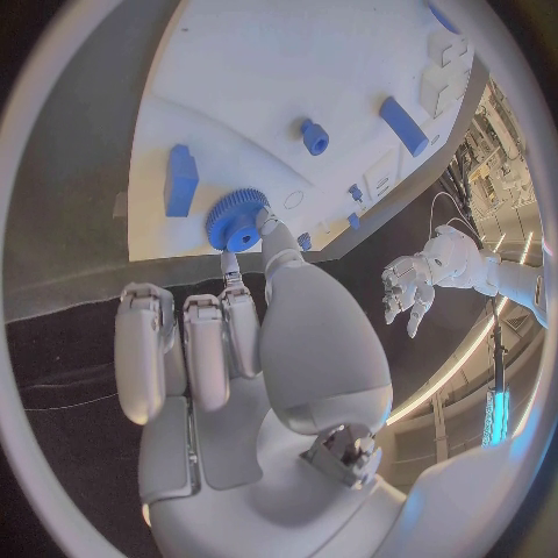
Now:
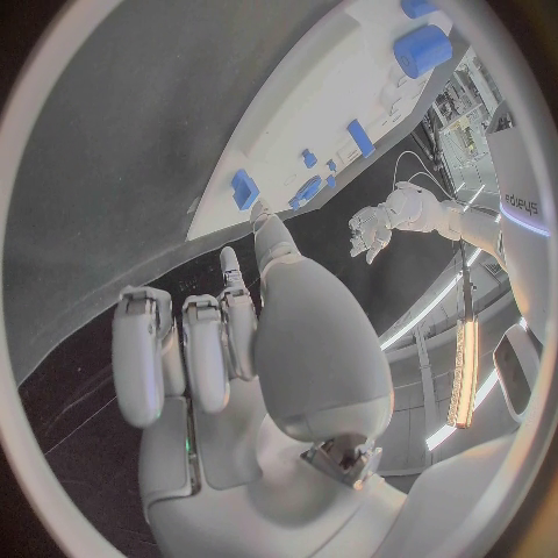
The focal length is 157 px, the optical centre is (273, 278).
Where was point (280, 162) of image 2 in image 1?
[252, 131]
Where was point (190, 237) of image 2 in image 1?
[134, 256]
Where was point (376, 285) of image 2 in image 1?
[396, 350]
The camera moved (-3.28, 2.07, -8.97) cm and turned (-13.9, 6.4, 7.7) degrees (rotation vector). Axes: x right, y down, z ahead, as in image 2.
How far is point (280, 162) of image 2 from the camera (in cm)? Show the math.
Match in image 1: (252, 131)
Lens distortion: too large to triangulate
Depth by eye ≈ 13.7 cm
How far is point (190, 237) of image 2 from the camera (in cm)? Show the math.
Match in image 1: (134, 256)
Lens distortion: too large to triangulate
Depth by eye ≈ 17.6 cm
